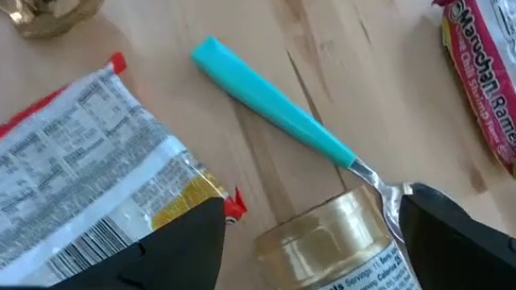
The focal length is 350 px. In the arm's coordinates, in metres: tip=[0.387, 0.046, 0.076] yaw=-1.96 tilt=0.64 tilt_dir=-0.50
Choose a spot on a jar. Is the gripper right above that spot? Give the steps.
Jar: pixel (348, 275)
Spot straight below the gripper: (307, 223)
Gap right in the picture ≈ 0.016 m
Gap up in the picture ≈ -0.020 m
Picture right, in the arm's axes = (cos(yaw), sin(yaw)) = (cos(-1.96), sin(-1.96)) = (-0.379, -0.925)
Picture up, in the arm's axes = (-sin(yaw), cos(yaw)) = (0.925, -0.379)
Move = gap right · picture right + gap up · picture up = 0.016 · (-0.379, -0.925) + (-0.020) · (0.925, -0.379) = (-0.025, -0.007) m
Goal = tip + move = (0.387, 0.046) + (-0.025, -0.007) = (0.362, 0.039) m
Length of the move = √((-0.025)² + (-0.007)²) = 0.026 m
Lined up (within 0.02 m)? 0.026 ≥ 0.02, so no
